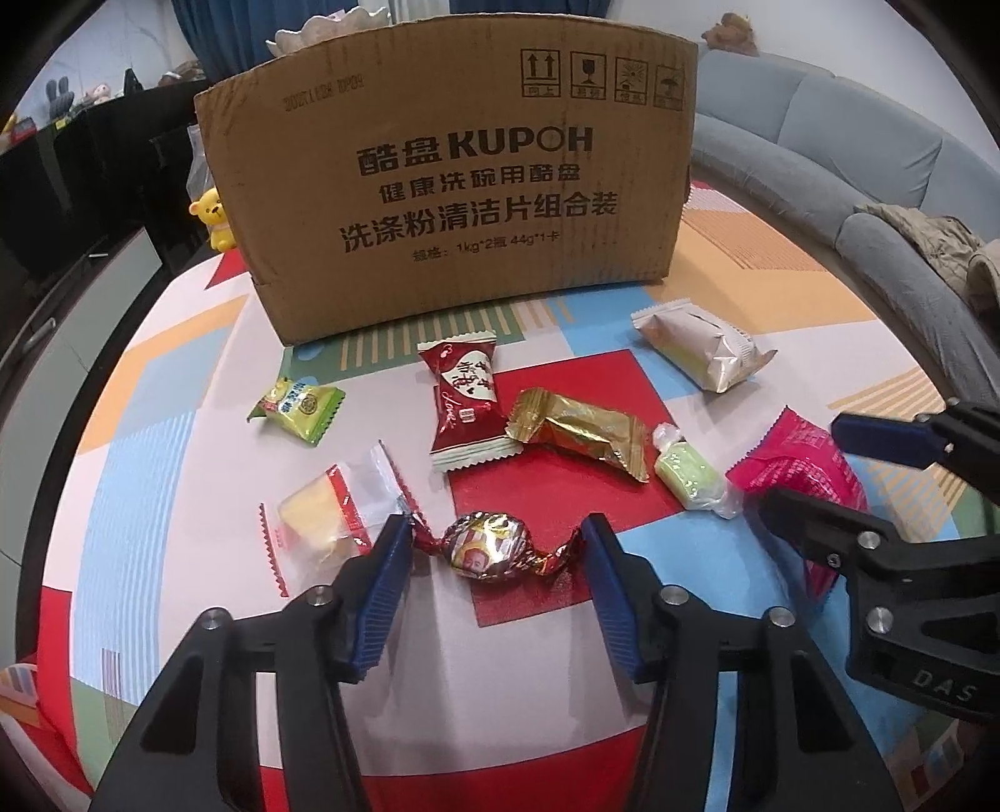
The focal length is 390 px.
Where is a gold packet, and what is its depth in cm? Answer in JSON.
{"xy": [581, 431], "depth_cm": 13.4}
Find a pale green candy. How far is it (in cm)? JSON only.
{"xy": [687, 478], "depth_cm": 12.3}
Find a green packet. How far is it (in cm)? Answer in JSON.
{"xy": [299, 406], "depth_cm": 15.5}
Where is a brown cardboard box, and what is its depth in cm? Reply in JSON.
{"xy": [455, 188], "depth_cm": 14.4}
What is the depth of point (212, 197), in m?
0.284
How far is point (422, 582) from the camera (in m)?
0.118
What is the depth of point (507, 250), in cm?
17.5
